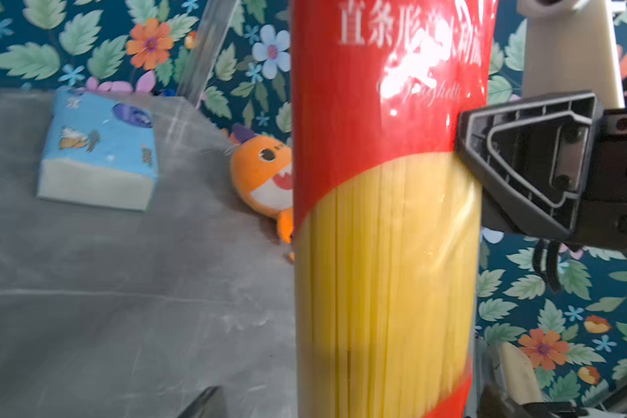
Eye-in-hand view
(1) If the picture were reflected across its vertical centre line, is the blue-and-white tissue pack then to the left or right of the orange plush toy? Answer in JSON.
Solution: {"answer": "right"}
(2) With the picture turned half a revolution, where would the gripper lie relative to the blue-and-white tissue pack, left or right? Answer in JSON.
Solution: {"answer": "left"}
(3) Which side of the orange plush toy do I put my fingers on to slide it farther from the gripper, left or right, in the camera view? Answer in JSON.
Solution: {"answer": "right"}
